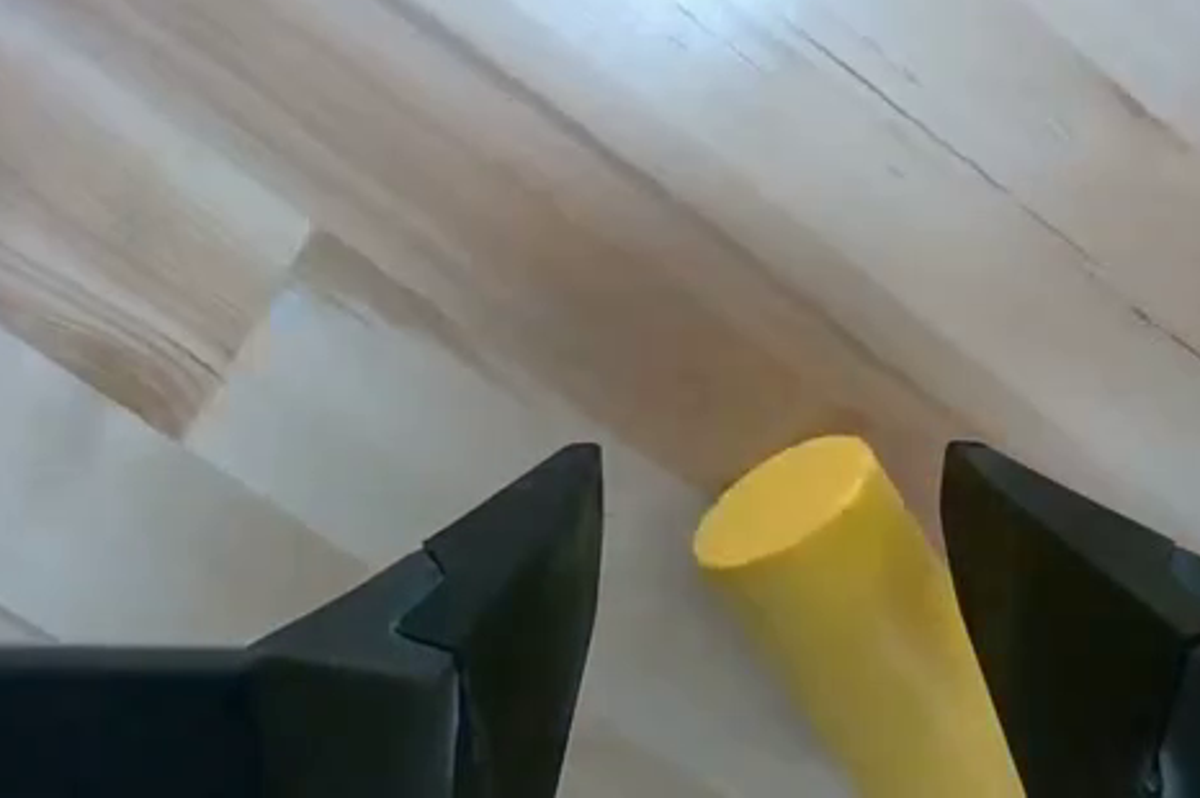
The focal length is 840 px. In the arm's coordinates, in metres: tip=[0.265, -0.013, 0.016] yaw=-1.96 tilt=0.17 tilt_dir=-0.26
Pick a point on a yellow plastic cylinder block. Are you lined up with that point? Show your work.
Yellow plastic cylinder block: pixel (845, 588)
Where the gripper would land: (759, 425)
Error right in the picture ~ 0.010 m
Error up in the picture ~ -0.013 m
Picture right, in the arm's axes = (cos(yaw), sin(yaw)) = (cos(-1.96), sin(-1.96)) = (-0.379, -0.925)
Picture up, in the arm's axes = (-sin(yaw), cos(yaw)) = (0.925, -0.379)
Move = error right * picture right + error up * picture up = 0.010 * (-0.379, -0.925) + (-0.013) * (0.925, -0.379) = (-0.016, -0.004) m
New position = tip + move = (0.265, -0.013) + (-0.016, -0.004) = (0.249, -0.017) m
Distance to move = sqrt((-0.016)**2 + (-0.004)**2) = 0.016 m
Lined up (within 0.02 m)? 0.016 < 0.02, so yes
